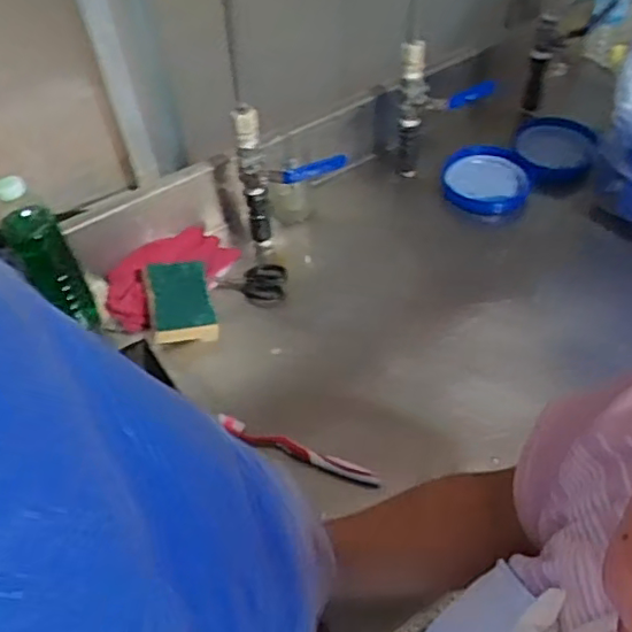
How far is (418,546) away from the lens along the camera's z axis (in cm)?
50.7

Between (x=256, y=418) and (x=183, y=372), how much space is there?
5.32 inches

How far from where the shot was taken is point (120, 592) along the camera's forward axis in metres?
0.270

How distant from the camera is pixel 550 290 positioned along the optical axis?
33.80 inches

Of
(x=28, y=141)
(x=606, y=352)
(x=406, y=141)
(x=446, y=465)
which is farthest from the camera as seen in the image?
(x=406, y=141)

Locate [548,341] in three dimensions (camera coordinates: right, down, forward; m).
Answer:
(0.278, 0.031, 0.807)

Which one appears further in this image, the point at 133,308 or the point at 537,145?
the point at 537,145

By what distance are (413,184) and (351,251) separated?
0.580 ft

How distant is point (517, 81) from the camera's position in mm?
1057

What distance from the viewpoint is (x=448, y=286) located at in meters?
0.877

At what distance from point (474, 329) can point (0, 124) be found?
0.635 metres

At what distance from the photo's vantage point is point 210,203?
92.3 cm

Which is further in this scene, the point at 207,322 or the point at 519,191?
the point at 519,191

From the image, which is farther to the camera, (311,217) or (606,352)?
(311,217)

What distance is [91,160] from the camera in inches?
35.89

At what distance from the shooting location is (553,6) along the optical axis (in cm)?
114.7

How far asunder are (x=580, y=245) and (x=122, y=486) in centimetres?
76.6

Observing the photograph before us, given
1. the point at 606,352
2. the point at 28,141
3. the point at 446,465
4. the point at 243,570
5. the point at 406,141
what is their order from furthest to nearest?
the point at 406,141
the point at 28,141
the point at 606,352
the point at 446,465
the point at 243,570

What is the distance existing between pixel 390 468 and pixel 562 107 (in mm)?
965

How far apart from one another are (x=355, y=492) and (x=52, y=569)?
18.38 inches

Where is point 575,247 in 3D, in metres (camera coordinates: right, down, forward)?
(0.343, -0.091, 0.897)

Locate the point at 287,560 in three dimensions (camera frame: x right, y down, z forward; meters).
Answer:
(-0.017, 0.148, 0.410)

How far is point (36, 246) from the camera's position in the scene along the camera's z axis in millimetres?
764
